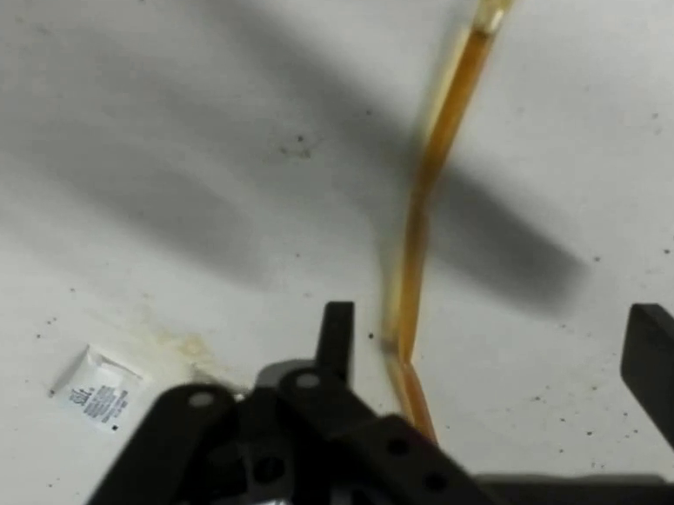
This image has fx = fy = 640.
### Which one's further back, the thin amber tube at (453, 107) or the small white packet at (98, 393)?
The small white packet

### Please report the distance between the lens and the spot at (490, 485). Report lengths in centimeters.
About 9.3 cm

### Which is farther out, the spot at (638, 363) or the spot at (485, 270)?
The spot at (485, 270)

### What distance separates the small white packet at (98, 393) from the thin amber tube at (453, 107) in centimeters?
About 16.0 cm

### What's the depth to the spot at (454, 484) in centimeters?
About 8.3 cm

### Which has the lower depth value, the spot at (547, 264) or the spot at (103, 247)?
The spot at (547, 264)

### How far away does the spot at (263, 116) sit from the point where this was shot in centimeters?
About 16.6 cm

